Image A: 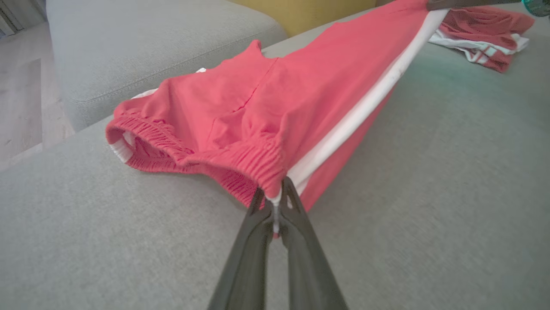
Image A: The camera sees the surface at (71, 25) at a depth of 627 mm.
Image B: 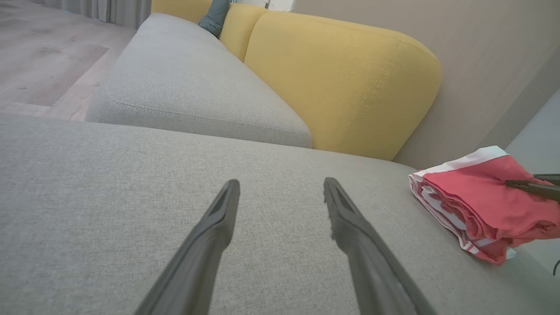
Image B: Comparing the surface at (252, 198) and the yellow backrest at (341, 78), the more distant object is the yellow backrest at (341, 78).
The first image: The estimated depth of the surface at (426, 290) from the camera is 129 mm.
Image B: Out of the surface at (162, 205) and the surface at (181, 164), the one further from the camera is the surface at (181, 164).
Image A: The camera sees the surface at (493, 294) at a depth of 128 mm.
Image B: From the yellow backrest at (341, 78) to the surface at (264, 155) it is 445 mm.
